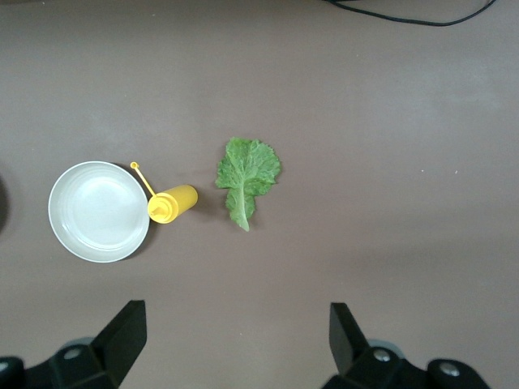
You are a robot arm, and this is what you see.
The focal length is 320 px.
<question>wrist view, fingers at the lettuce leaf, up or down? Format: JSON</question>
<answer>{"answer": "up"}</answer>
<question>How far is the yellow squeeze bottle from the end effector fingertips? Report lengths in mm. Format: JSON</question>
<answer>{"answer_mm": 330}</answer>
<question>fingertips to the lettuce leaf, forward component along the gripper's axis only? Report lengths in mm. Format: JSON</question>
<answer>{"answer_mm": 433}</answer>
